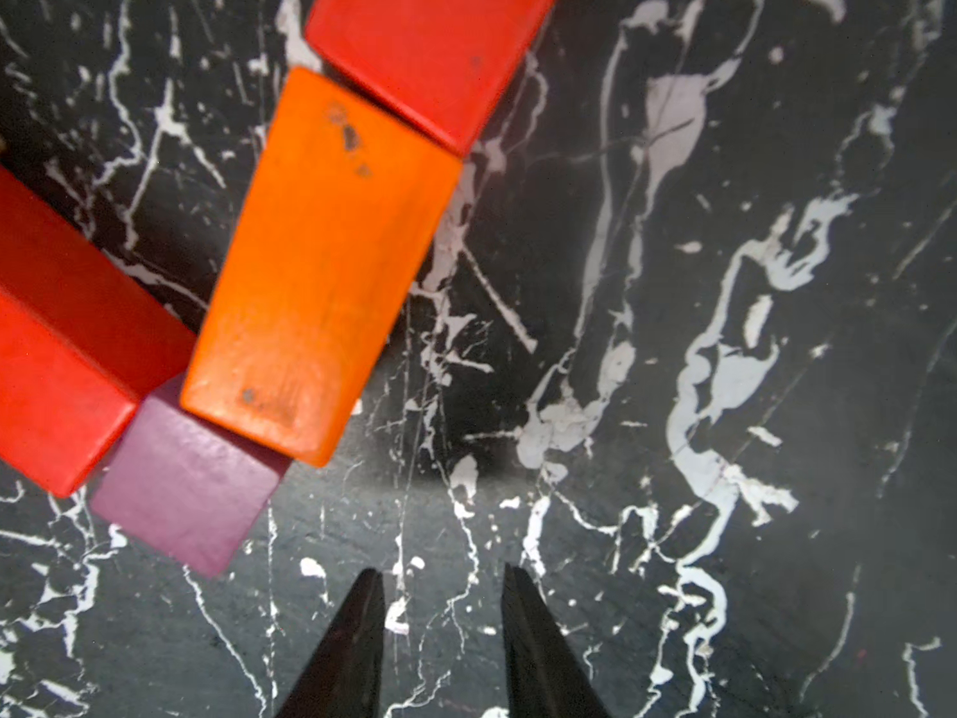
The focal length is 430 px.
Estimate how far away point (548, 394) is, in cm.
11.3
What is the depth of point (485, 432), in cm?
11.5
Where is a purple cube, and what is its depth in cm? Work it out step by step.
Pixel: (189, 488)
Edges: (121, 438), (255, 522)
Apparent span = √((255 - 121)² + (522 - 438)²) = 158 px
Physical span ≈ 2.9 cm
Distance from the camera = focal length · physical span / apparent span = 430 · 2.9 / 158 = 7.9 cm
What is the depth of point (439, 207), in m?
0.071
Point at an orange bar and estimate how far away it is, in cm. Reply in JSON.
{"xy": [314, 266], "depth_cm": 7.3}
